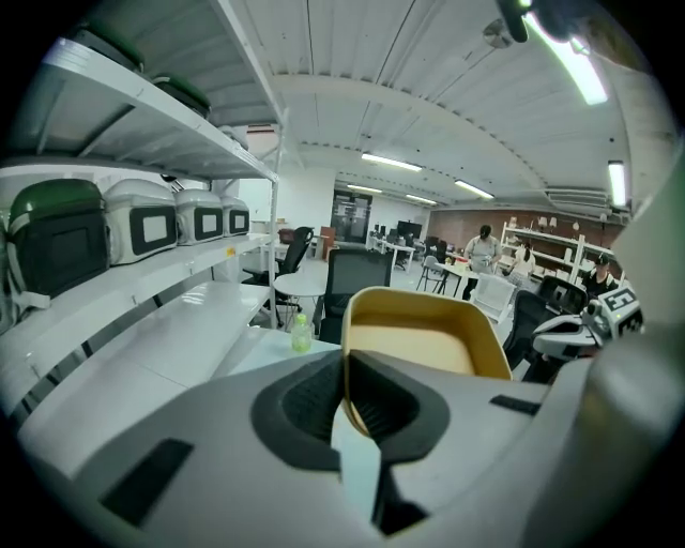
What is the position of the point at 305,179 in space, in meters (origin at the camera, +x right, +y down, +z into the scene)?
(-1.092, -2.690, 4.227)

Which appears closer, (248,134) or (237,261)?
(237,261)

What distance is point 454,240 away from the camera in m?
5.25

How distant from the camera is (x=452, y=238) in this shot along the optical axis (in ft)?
17.36

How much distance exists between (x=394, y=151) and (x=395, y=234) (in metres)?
2.33

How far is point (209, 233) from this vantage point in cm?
62.9

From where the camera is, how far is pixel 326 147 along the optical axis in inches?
119.06

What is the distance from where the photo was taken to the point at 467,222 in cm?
474.3

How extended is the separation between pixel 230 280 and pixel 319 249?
3.49m

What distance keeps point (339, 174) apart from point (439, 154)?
302.7 cm

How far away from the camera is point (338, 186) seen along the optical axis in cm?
474.4

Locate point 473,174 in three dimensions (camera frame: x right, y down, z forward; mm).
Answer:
(3032, -2268, 2806)

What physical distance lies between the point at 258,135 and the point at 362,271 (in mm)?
4082

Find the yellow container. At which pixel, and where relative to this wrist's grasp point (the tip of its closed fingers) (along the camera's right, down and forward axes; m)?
(424, 337), offset (0.076, 0.015, 0.041)

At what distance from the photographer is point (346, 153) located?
10.268ft

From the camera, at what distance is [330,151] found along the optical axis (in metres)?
3.08

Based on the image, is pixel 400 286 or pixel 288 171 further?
pixel 288 171

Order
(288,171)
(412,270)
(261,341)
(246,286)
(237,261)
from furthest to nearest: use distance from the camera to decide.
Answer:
(412,270) > (288,171) > (237,261) > (246,286) > (261,341)
